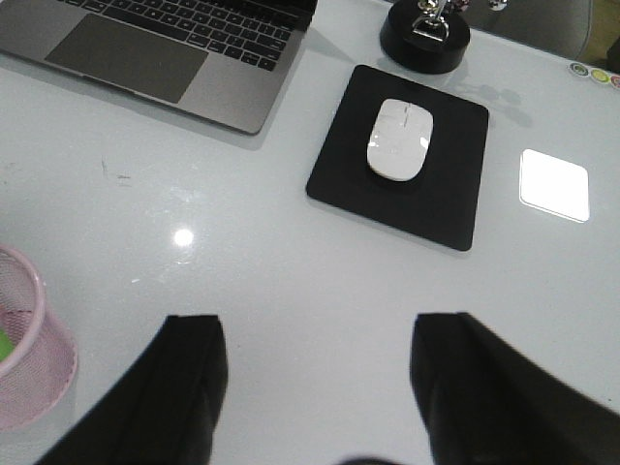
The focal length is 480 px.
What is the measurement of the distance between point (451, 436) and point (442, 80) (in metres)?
0.541

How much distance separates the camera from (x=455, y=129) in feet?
1.714

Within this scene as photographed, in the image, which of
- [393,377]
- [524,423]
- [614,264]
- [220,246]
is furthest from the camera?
[614,264]

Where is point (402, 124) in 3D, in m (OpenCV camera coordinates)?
(0.096, -0.097, 0.478)

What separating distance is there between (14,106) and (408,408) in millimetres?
430

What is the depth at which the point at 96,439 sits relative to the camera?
0.072 metres

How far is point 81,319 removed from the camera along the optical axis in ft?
1.144

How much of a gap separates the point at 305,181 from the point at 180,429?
1.259 feet

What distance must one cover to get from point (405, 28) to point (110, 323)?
44.5 cm

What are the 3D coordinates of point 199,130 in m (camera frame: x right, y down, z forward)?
(-0.105, -0.088, 0.463)

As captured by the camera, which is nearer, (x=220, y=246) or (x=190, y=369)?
(x=190, y=369)

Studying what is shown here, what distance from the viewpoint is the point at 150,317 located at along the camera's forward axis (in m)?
0.358

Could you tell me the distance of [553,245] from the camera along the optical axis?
0.461 m

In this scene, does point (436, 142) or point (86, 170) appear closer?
point (86, 170)

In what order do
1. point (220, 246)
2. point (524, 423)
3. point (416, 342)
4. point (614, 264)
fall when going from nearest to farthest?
point (524, 423) → point (416, 342) → point (220, 246) → point (614, 264)

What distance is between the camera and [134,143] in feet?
1.446

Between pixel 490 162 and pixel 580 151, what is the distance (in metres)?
0.119

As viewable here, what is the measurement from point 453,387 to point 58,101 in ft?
1.542

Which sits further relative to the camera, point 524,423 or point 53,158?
point 53,158

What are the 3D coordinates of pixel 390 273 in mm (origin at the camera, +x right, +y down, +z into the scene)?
(73, 45, 413)

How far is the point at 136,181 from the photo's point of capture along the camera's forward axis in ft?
1.376

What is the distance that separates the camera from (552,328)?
411 mm

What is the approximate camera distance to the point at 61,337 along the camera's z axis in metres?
0.305
